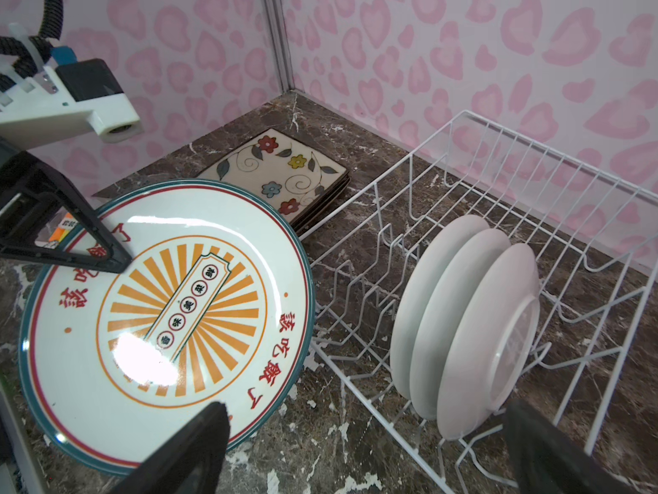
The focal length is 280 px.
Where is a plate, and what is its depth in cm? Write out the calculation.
Position in the image: (494, 335)
Endpoints: (458, 438), (527, 245)
Apparent span = √((527 − 458)² + (438 − 245)²) = 205 px
Actual span ≈ 18.4 cm
Distance = focal length × actual span / apparent span = 280 × 18.4 / 205 = 25.1 cm
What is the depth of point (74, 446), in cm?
18.1
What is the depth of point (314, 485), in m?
0.303
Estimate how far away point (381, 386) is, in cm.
35.9
